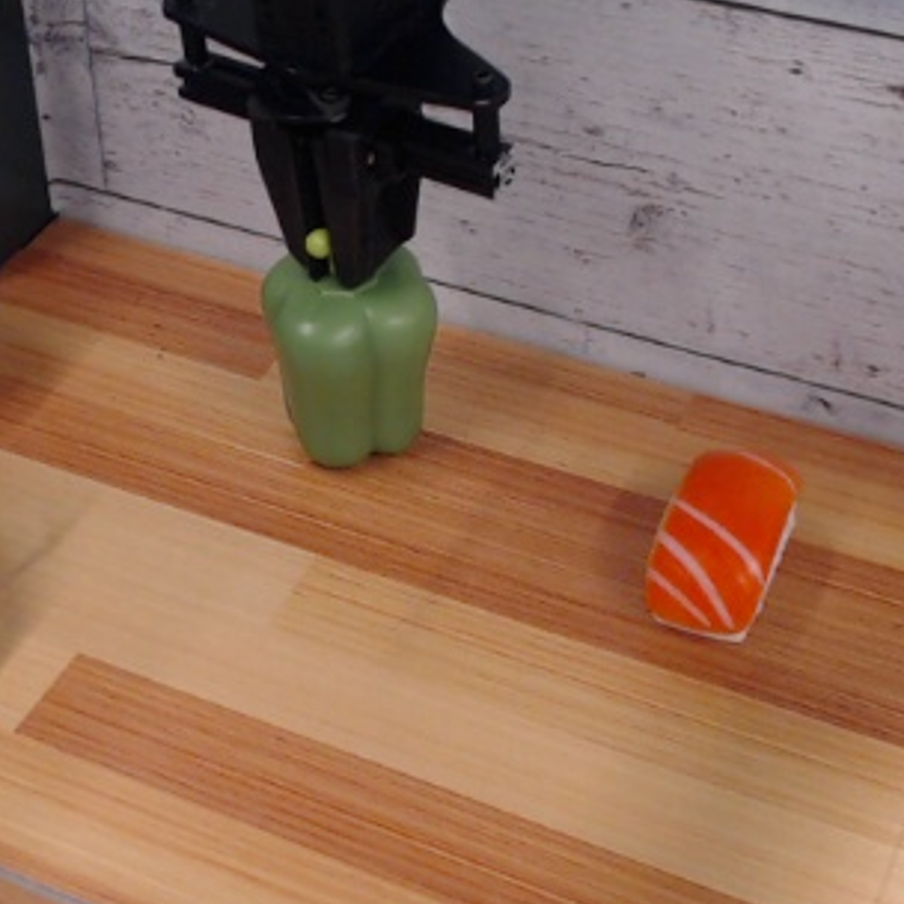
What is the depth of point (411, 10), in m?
0.445
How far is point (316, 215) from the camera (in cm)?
48.3
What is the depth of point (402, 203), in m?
0.483
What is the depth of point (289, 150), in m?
0.462
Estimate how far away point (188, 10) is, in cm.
46.2
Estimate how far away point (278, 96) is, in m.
0.457
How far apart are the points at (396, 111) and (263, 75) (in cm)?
3.8
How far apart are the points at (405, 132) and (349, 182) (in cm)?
1.9
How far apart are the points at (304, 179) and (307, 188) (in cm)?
0.3
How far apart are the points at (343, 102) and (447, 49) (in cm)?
3.4
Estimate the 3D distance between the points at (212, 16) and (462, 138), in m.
0.073
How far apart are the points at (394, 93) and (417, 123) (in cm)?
1.9
